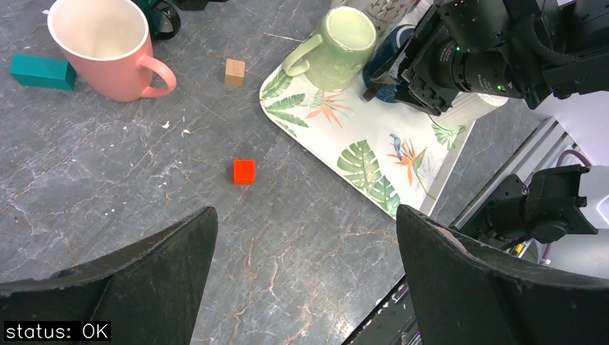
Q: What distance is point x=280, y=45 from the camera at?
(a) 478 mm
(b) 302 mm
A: a
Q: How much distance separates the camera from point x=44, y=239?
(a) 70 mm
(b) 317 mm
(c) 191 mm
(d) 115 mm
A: b
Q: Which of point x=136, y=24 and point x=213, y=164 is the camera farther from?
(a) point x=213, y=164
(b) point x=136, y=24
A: a
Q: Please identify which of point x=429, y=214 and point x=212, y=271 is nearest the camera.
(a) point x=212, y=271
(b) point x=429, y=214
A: a
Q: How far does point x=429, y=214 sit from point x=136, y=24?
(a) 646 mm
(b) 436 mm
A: b
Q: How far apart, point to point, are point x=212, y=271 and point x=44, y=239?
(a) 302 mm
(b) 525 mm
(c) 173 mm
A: c
